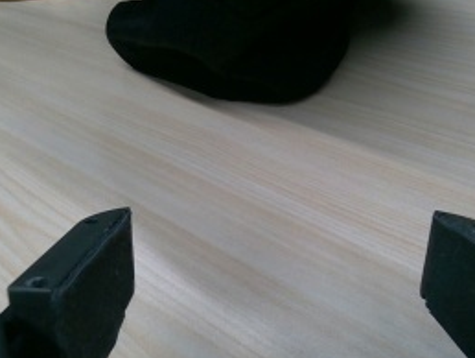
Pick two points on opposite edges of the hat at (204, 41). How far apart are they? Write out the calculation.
Actual size ≈ 15.0 cm
Edges: (109, 41), (348, 41)
Size in pixels = 348 - 109 = 239 px
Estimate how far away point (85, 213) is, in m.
0.18
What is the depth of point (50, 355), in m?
0.06
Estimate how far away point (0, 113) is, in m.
0.24
